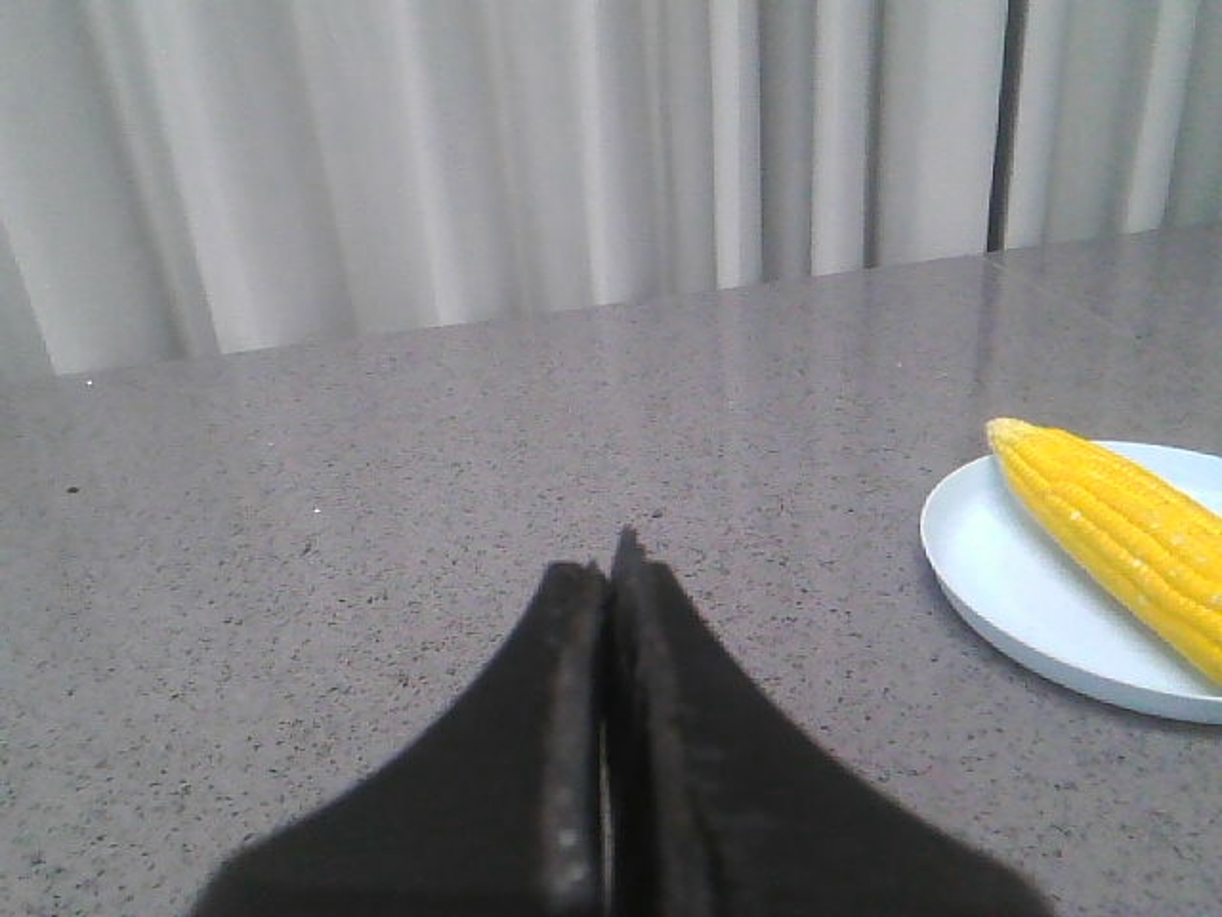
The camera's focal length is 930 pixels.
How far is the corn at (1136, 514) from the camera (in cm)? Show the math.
Physical size ≈ 4.9 cm
Opposite edges: (1089, 571), (1164, 482)
Apparent size = √((1164 - 1089)² + (571 - 482)²) = 116 px
Distance = focal length × physical size / apparent size = 930 × 4.9 / 116 = 39.3 cm
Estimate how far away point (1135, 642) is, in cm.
36.6
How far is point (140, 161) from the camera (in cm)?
70.9
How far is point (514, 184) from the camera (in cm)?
75.8
